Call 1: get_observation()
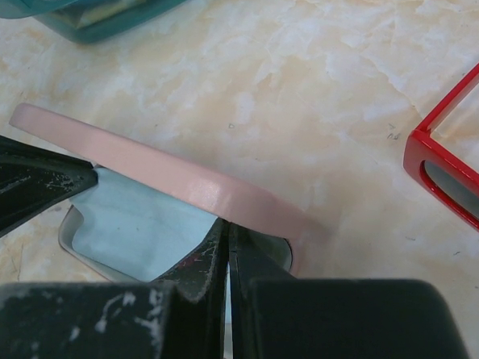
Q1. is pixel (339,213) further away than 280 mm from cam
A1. no

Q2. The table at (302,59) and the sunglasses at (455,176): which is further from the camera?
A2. the table

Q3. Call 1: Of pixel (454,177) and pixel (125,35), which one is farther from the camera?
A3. pixel (125,35)

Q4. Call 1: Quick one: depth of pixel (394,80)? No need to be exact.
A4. roughly 185 mm

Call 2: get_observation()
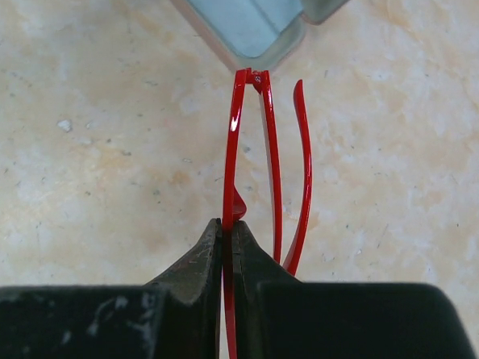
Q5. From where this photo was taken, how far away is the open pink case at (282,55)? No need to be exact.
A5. roughly 249 mm

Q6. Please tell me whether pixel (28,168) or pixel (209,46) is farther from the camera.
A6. pixel (209,46)

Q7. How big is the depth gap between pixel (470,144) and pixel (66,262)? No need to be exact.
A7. roughly 105 mm

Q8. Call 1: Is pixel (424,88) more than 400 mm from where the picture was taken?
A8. no

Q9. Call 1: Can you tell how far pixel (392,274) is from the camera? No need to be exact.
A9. roughly 151 mm

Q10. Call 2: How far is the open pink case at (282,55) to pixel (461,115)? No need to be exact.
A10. roughly 201 mm

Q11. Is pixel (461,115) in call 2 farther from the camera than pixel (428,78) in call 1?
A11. yes

